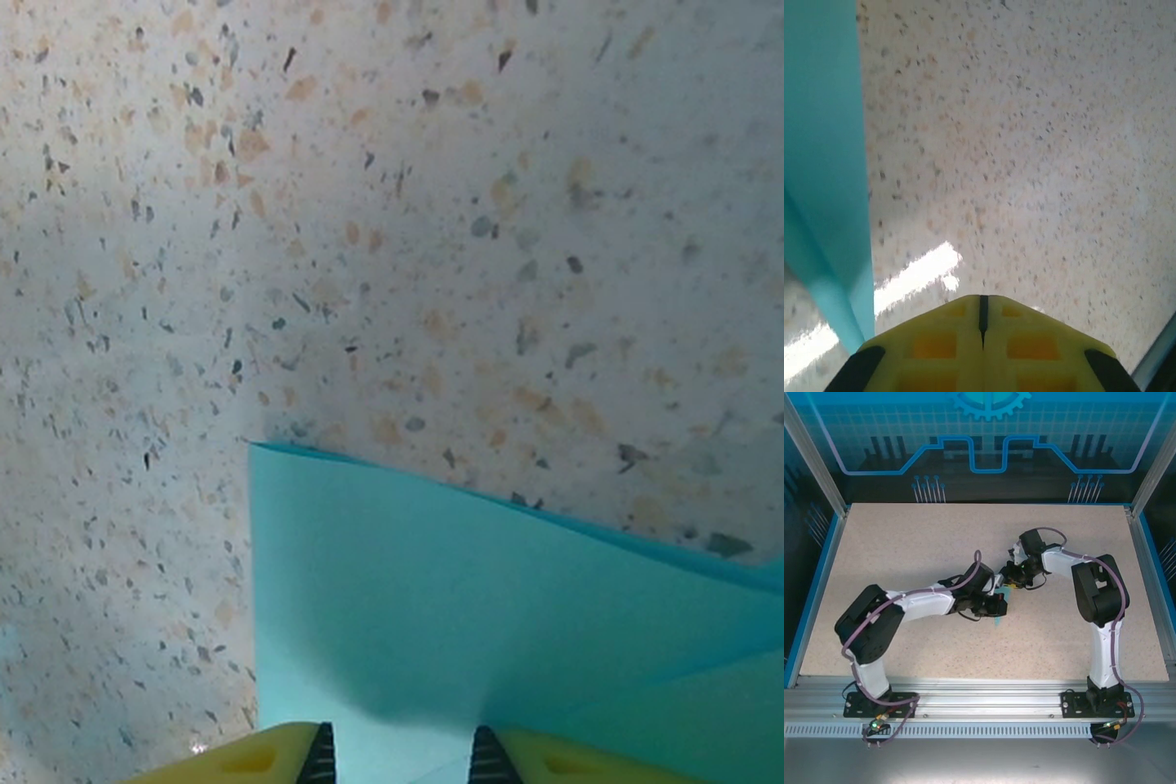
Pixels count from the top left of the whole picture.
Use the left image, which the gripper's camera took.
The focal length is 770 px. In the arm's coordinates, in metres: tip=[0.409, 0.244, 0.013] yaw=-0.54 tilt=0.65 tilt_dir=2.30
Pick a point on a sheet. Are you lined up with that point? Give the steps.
Sheet: pixel (552, 626)
Spot straight below the gripper: (434, 738)
Gap right in the picture ≈ 0.016 m
Gap up in the picture ≈ 0.021 m
Picture right, in the arm's axes = (cos(yaw), sin(yaw)) = (cos(-0.54), sin(-0.54)) = (0.858, -0.514)
Picture up, in the arm's axes = (-sin(yaw), cos(yaw)) = (0.514, 0.858)
Move = gap right × picture right + gap up × picture up = 0.016 × (0.858, -0.514) + 0.021 × (0.514, 0.858) = (0.025, 0.010) m
New position = tip + move = (0.409, 0.244) + (0.025, 0.010) = (0.434, 0.254) m
Distance to move = √(0.025² + 0.010²) = 0.027 m
Lined up (within 0.02 m)? 0.027 ≥ 0.02, so no
